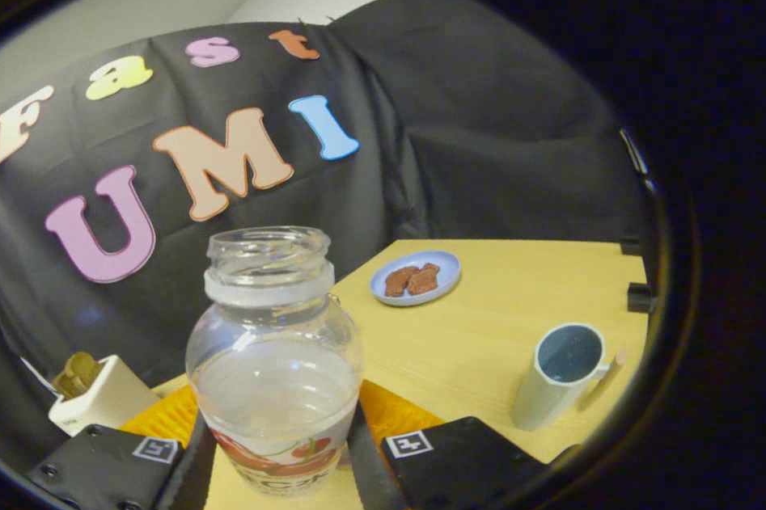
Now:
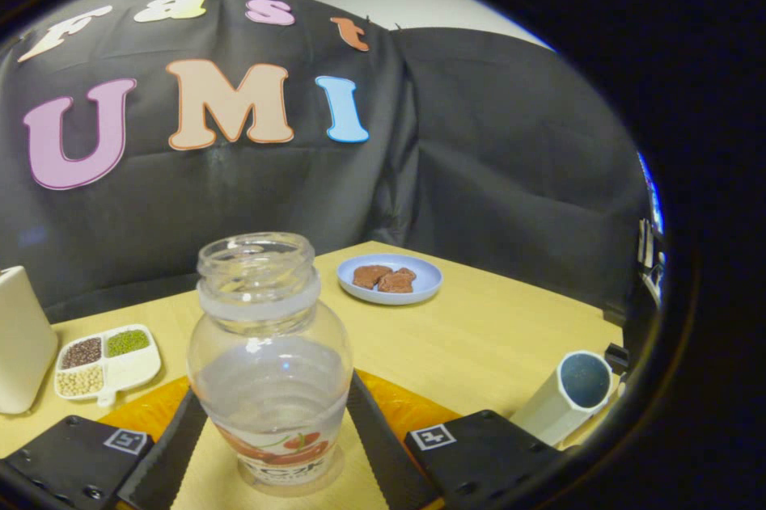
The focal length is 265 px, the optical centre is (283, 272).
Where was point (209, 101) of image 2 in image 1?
[207, 166]
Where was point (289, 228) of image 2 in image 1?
hidden
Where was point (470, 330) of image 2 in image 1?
[492, 310]
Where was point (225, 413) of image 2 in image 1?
moved
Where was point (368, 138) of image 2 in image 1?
[359, 145]
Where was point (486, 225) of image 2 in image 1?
[497, 188]
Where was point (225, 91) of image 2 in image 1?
[216, 151]
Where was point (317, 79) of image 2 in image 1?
[290, 106]
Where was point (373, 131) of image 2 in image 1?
[360, 135]
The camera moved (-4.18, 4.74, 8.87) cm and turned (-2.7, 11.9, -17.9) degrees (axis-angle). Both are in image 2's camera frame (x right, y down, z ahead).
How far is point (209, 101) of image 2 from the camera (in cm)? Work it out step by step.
In image 1: (207, 166)
Lens distortion: too large to triangulate
Estimated depth ≈ 48.7 cm
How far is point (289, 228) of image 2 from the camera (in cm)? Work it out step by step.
In image 1: hidden, so can't triangulate
Estimated depth ≈ 72.2 cm
